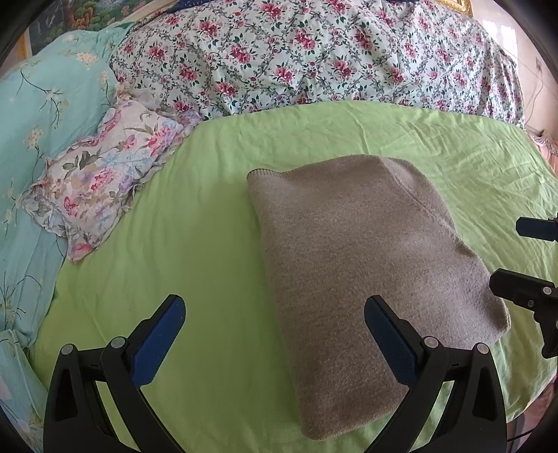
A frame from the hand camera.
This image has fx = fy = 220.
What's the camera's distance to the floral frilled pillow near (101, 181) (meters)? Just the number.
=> 0.319
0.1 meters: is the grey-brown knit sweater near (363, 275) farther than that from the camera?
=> Yes.
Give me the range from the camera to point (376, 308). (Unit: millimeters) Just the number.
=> 96
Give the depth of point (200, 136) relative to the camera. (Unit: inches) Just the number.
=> 17.4
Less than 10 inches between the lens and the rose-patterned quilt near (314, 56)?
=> No.
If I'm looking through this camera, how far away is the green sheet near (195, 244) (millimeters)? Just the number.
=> 287
